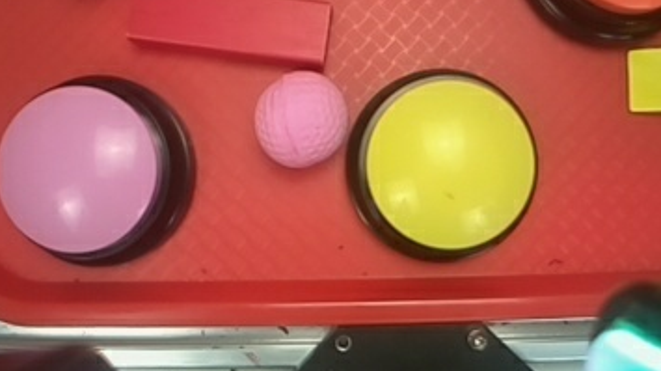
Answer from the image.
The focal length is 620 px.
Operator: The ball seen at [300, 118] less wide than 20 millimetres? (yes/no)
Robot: No
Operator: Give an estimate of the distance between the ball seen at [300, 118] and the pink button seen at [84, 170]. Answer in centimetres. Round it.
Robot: 9 centimetres
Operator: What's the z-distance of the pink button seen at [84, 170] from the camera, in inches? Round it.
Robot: 10 inches
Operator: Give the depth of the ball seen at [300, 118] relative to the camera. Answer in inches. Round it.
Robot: 10 inches
